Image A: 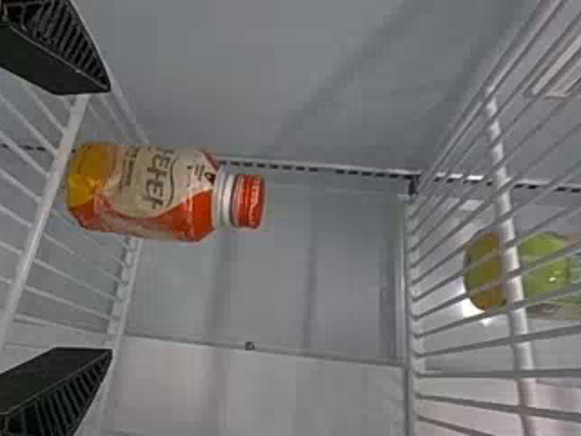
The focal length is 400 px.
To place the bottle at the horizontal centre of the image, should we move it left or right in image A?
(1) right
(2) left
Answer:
1
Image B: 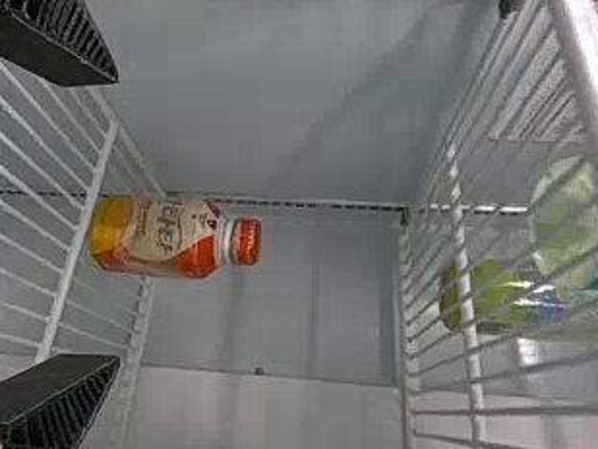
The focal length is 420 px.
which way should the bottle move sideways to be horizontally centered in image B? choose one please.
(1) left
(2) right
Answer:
2
